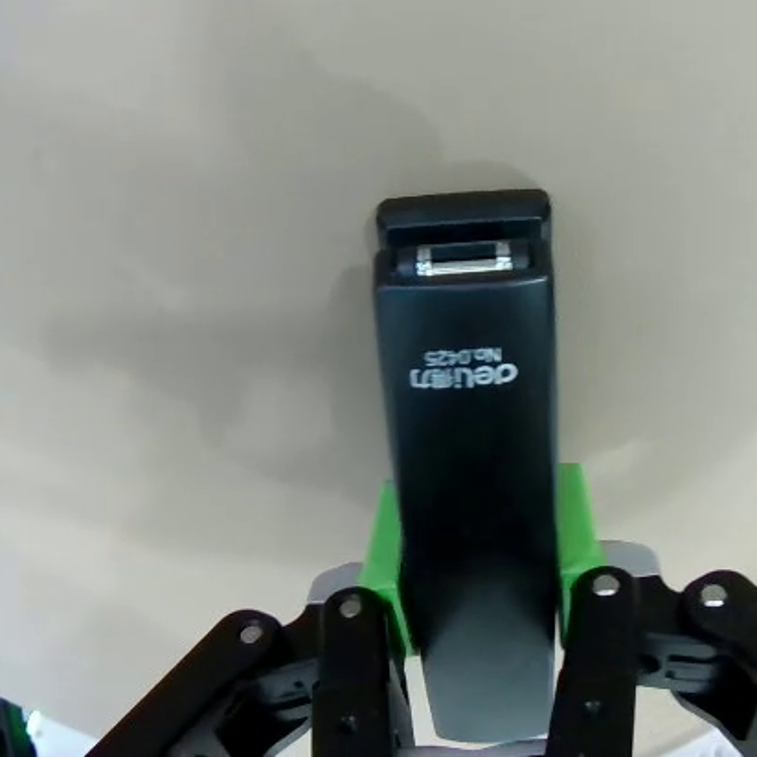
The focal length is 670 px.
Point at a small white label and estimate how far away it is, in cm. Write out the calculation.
Pixel: (452, 370)
Edges: (410, 371), (514, 366)
Apparent span = √((514 − 410)² + (371 − 366)²) = 104 px
True span ≈ 1.6 cm
Depth = focal length × true span ÷ apparent span = 670 × 1.6 ÷ 104 = 10.3 cm
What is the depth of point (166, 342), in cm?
14.8
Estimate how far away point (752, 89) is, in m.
0.11
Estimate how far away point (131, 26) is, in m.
0.11
